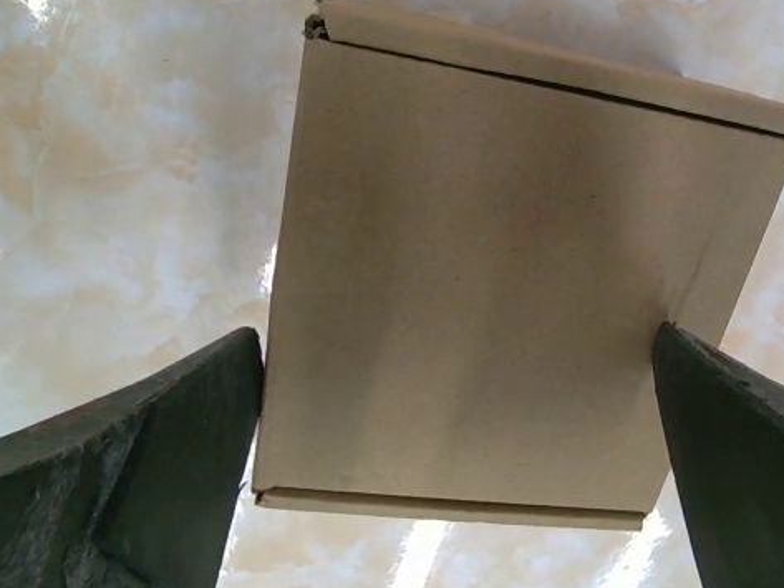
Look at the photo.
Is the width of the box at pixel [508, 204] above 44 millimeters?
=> yes
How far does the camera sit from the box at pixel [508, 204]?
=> about 13.0 centimeters
